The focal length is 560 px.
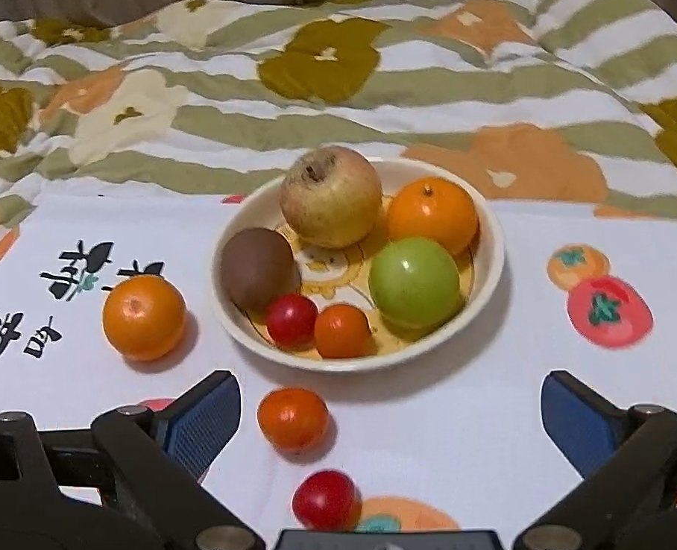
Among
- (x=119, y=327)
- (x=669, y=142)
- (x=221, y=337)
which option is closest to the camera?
(x=119, y=327)

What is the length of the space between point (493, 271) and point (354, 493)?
15.8cm

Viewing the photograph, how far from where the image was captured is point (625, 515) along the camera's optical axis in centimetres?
6.1

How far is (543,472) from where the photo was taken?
0.275m

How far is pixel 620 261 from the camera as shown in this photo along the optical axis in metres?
0.366

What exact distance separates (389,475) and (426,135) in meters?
0.620

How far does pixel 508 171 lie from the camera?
72.4cm

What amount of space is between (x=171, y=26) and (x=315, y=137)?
0.731 metres

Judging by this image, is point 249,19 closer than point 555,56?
No

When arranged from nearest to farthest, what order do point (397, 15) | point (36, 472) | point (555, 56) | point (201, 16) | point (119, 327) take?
1. point (36, 472)
2. point (119, 327)
3. point (555, 56)
4. point (397, 15)
5. point (201, 16)

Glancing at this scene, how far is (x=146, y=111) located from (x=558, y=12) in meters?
0.864

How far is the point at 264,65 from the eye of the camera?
1032 millimetres

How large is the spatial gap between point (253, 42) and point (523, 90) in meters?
0.630

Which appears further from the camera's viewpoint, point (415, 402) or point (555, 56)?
point (555, 56)

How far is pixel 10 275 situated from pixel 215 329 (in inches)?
9.35

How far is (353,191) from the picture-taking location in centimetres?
36.7

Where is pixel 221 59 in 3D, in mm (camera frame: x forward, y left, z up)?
(1078, 249, 444)

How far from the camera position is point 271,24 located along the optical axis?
3.726 ft

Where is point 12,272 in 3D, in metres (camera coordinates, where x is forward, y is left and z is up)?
(0.460, 0.309, -0.001)

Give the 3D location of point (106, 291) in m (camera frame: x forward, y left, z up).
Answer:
(0.424, 0.188, -0.014)

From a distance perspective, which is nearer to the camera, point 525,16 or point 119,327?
point 119,327

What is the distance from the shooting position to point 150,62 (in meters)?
1.101

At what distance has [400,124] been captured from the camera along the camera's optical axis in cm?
84.2
